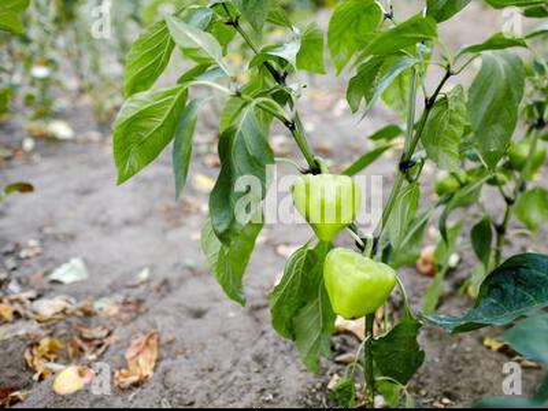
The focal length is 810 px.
The camera depth at the pepper plant branch at x=533, y=147 is 89.7cm.
Side to side, the width of the unripe pepper fruit at x=356, y=282 is about 6.1cm.
Measured across, the fallen dry leaf at x=139, y=360 comes to 3.9cm.
The range from the camera to the unripe pepper fruit at x=356, y=282 is 68.3cm.
The green leaf at x=514, y=292 lies at a distance from the unripe pepper fruit at x=356, y=282 of about 13.4cm.
The nearer to the camera, of the green leaf at x=514, y=292 and the fallen dry leaf at x=139, y=360, is the green leaf.
